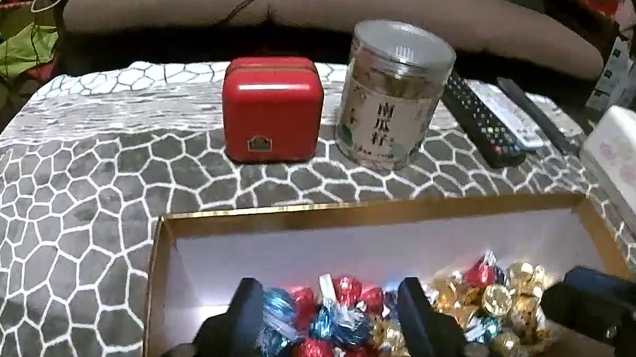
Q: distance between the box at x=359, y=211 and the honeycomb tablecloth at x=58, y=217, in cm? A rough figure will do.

Approximately 24 cm

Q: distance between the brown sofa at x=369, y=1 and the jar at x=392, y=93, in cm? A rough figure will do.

Approximately 62 cm

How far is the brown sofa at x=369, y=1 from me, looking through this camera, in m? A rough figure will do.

Approximately 0.70 m

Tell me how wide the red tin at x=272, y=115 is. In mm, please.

Approximately 72 mm

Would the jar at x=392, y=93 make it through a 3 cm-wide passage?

No

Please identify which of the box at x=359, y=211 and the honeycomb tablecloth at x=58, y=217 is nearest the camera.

The box

